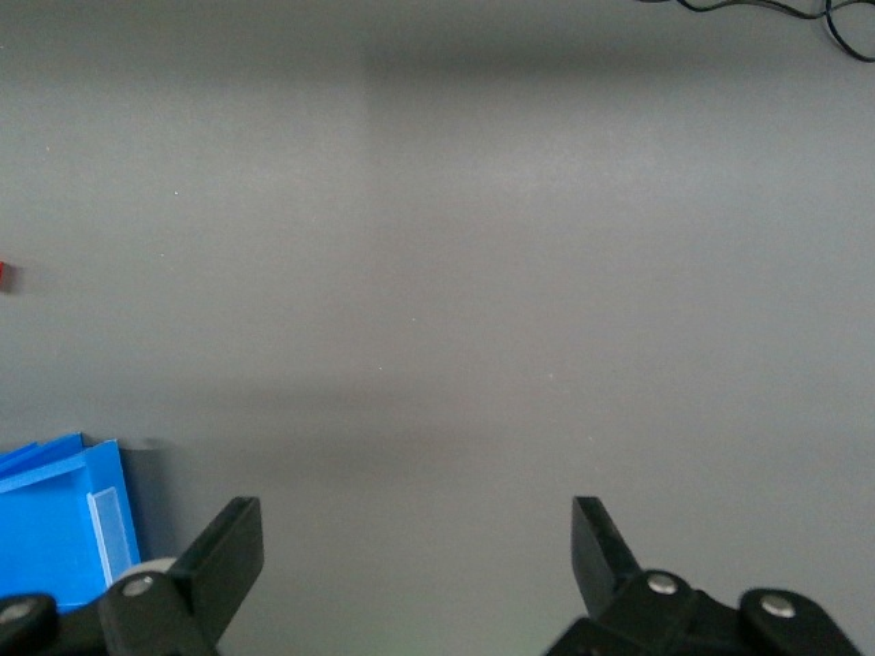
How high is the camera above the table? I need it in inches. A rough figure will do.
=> 23 inches
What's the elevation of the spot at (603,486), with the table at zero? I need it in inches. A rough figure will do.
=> 0 inches
